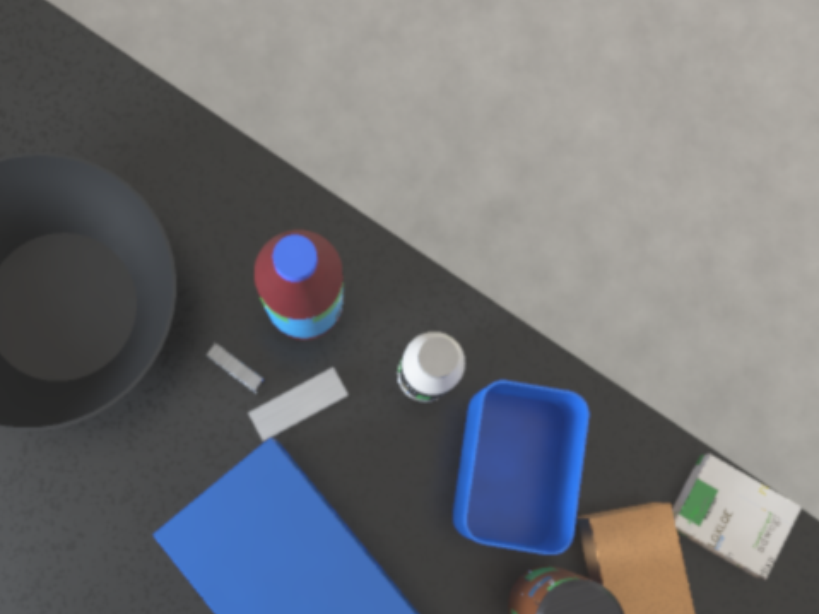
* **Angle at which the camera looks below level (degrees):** 79
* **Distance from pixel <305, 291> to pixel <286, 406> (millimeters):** 153
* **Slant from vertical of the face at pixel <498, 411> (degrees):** 90
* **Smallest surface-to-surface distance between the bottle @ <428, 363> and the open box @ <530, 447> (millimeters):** 21
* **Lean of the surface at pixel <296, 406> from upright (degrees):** 90
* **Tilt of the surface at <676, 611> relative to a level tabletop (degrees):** 0
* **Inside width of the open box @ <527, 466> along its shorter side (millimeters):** 81
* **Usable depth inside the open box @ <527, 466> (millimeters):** 78
